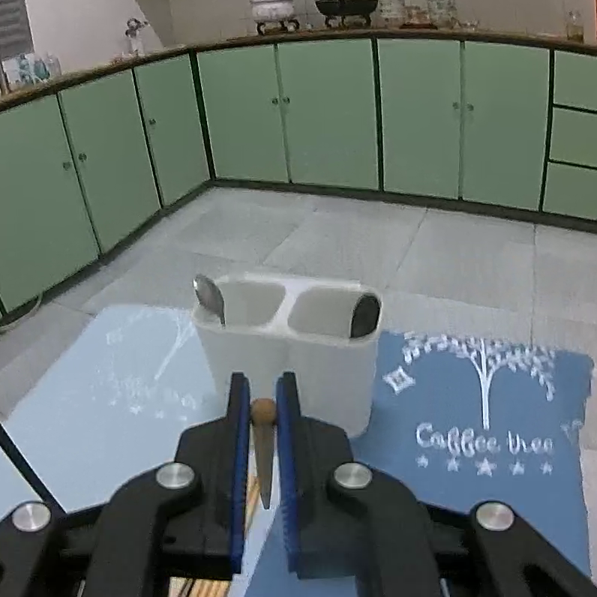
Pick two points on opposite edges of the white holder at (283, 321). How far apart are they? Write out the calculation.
Actual size ~ 14.0 cm
Edges: (199, 339), (375, 363)
Apparent size = sqrt((375 - 199)**2 + (363 - 339)**2) = 178 px
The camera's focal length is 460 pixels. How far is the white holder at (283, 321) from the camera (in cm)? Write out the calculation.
Distance = focal length * actual size / apparent size = 460 * 14.0 / 178 = 36.2 cm
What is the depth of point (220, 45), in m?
2.02
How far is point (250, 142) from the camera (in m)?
2.23
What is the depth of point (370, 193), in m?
2.07
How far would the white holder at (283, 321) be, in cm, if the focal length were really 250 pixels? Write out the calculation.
Distance = focal length * actual size / apparent size = 250 * 14.0 / 178 = 19.7 cm
